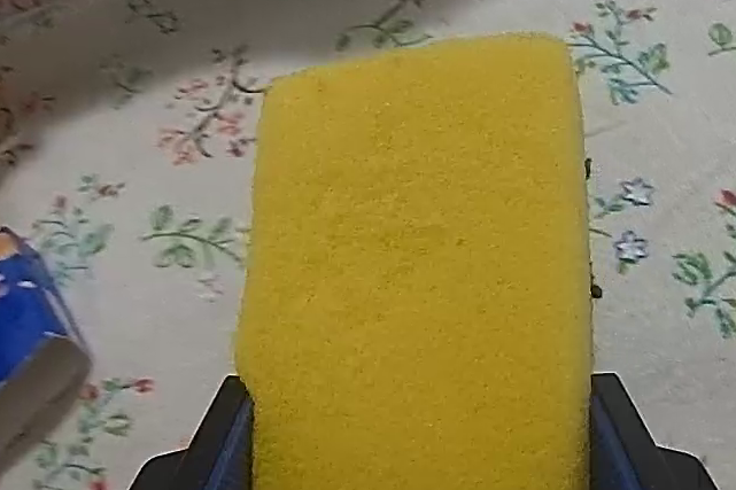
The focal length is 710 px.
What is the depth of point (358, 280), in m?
0.11
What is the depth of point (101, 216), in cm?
23.6
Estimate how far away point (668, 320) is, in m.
0.17
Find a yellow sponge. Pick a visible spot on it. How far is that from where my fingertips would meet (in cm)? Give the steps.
Where the fingertips would meet: pixel (428, 408), depth ≈ 12.9 cm
Yellow sponge: pixel (415, 289), depth ≈ 10.9 cm
Ahead = object depth − fingertip depth = 10.9 − 12.9 = -2.0 cm
Right of the fingertips ≈ -0.2 cm
Down from the fingertips ≈ -2.5 cm
Total distance = √(ahead² + right² + down²) = √((-2.0)² + (-0.2)² + (-2.5)²) = 3.2 cm
